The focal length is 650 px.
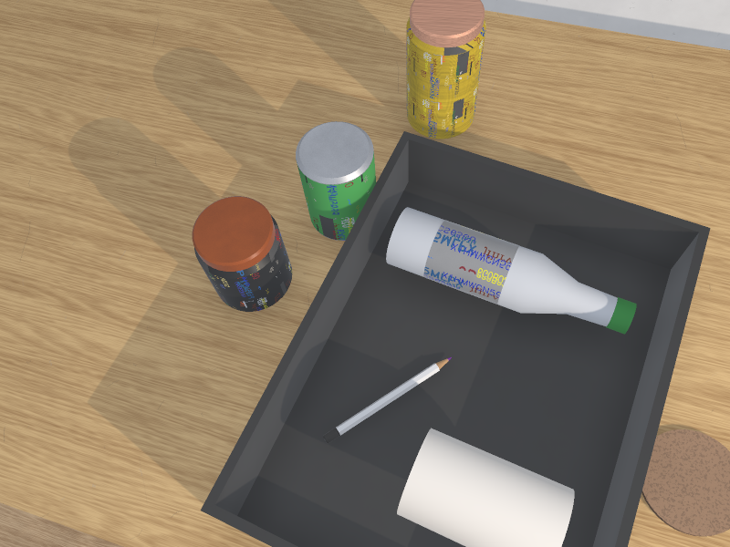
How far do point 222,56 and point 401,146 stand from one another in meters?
0.319

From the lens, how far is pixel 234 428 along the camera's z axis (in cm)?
60.8

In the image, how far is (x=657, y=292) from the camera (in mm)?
643

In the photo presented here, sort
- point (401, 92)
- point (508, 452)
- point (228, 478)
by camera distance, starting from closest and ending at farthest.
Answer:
point (228, 478), point (508, 452), point (401, 92)

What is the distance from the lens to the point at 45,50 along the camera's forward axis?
2.807ft

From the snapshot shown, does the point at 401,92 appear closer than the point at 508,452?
No

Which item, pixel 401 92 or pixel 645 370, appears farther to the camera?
pixel 401 92

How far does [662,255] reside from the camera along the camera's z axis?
0.641m

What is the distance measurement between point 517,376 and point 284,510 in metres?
0.243

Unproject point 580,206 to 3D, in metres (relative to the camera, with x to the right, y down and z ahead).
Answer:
(0.208, -0.065, 0.631)

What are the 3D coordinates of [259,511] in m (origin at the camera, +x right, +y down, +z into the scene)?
(-0.092, 0.207, 0.569)

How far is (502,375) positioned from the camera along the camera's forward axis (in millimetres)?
613

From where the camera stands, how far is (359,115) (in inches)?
30.45

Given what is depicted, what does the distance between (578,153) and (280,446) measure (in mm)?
449

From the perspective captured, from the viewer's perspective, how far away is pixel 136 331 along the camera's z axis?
0.660 metres

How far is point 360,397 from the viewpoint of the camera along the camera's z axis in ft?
2.005

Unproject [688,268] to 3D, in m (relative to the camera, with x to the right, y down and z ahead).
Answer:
(0.285, -0.004, 0.578)

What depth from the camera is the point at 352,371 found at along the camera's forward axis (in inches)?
24.55

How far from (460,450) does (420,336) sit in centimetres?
16.6

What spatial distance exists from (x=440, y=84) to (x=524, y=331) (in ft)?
0.862

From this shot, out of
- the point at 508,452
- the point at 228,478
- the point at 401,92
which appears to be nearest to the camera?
the point at 228,478

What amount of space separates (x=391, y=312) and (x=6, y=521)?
128.3 cm
